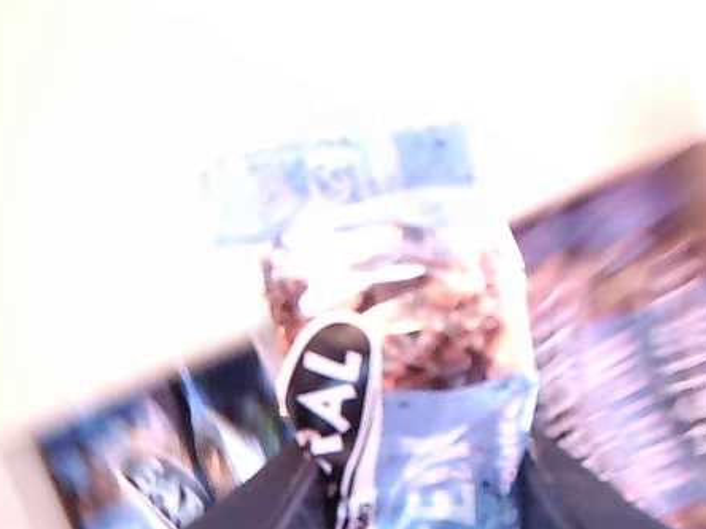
- Let me know whether the spot at (403, 191) is farther from the camera than 60 millimetres.
- Yes.
- Give me the range from the camera to the spot at (341, 358). No need to be exact. Answer in a sentence.
- The range from the camera to the spot at (341, 358) is 101 millimetres.
- Who's closer to the camera, the spot at (347, 405) or the spot at (579, 196)? Answer in a sentence.
- Weighing the spot at (347, 405) against the spot at (579, 196) for camera distance, the nearer is the spot at (347, 405).
- How far away does the spot at (663, 97) sit from the point where this was shot? No need to be exact. Answer in a sentence.
- The distance between the camera and the spot at (663, 97) comes out to 345 millimetres.
- From the camera's point of view, is the spot at (290, 7) more than 750 millimetres away?
- No.
- how far away is the spot at (568, 100) from the camera in this shot
No need to be exact. Answer in a sentence.
- Measured from the camera, the spot at (568, 100) is 344 millimetres away.
